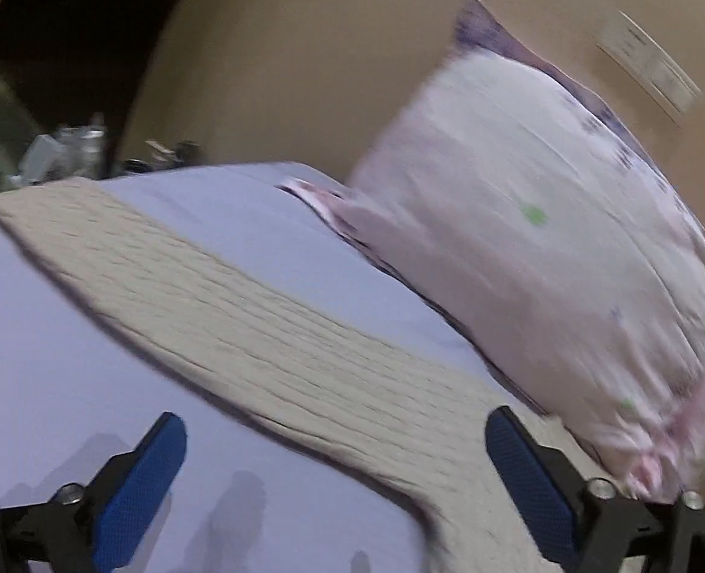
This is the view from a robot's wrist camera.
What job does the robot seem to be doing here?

It may be about to handle or straighten the cream ribbed cloth, though its gripper is open and holding nothing.

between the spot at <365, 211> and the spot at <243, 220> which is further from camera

the spot at <365, 211>

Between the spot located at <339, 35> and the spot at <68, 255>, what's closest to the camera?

the spot at <68, 255>

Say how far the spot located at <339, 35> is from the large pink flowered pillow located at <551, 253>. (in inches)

16.7 inches

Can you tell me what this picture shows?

An open gripper with blue pads hovers over a lilac-covered surface, where a long cream ribbed cloth lies beside a pale pink pillow against a beige background.

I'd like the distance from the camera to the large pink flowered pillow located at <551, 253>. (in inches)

12.3 inches

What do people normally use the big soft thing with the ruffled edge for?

Resting the head on

